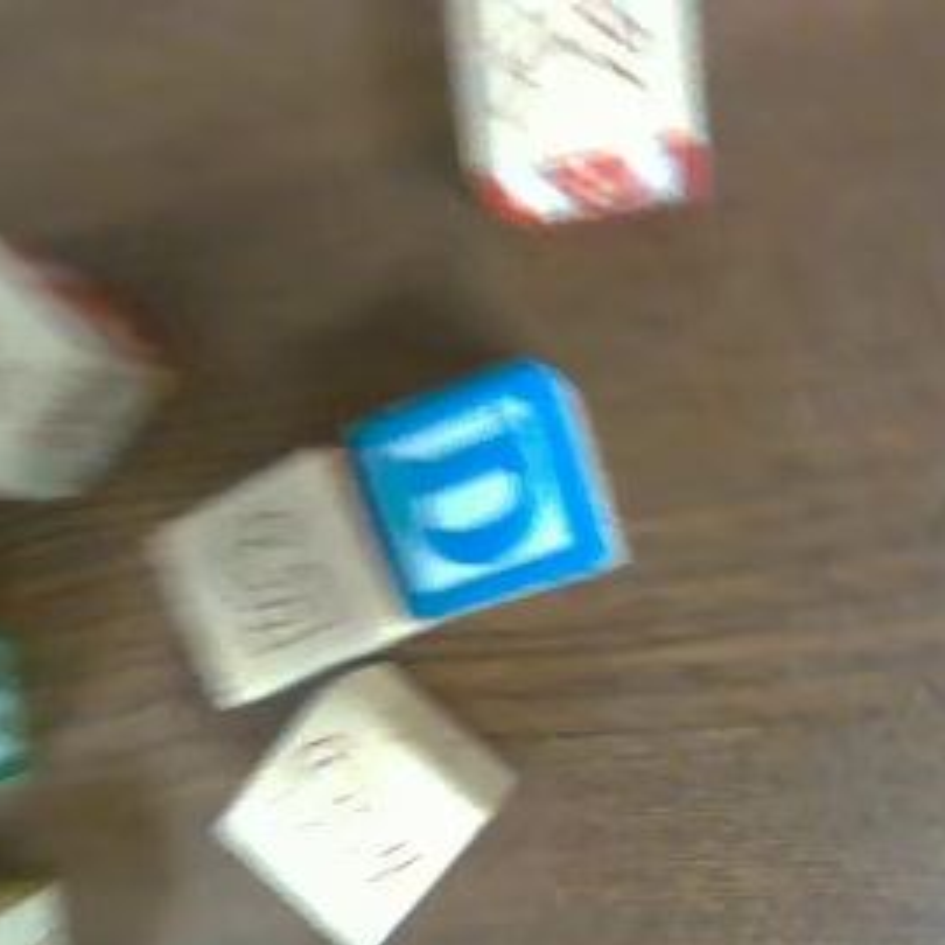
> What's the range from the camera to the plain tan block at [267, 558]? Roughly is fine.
17 cm.
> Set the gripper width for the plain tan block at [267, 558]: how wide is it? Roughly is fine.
3 cm.
